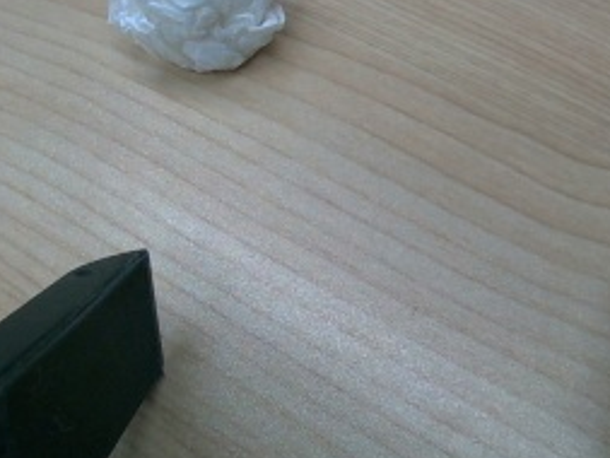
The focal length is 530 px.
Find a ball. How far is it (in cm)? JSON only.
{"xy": [196, 3], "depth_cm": 10.9}
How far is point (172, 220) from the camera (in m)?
0.111
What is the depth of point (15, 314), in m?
0.063
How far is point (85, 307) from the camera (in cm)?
6.5
